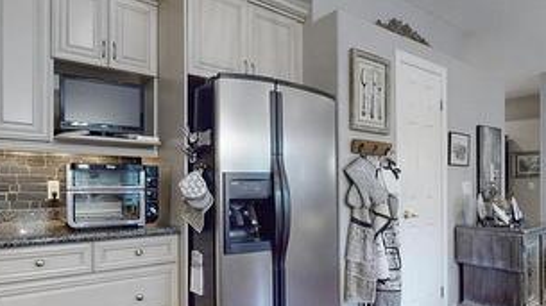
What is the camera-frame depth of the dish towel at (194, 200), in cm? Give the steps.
Opposite edges: (193, 170), (200, 232)
Real span parallel to the image plane ≈ 32.1 cm
Span in pixels = √((200 − 193)² + (232 − 170)²) = 62 px
Focal length ≈ 360 px
Depth = focal length × real span / span in pixels = 360 × 32.1 / 62 = 186.4 cm
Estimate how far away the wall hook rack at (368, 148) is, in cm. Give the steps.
Opposite edges: (350, 146), (391, 150)
Real span parallel to the image plane ≈ 28.3 cm
Span in pixels = √((391 − 350)² + (150 − 146)²) = 41 px
Depth = focal length × real span / span in pixels = 360 × 28.3 / 41 = 248.5 cm
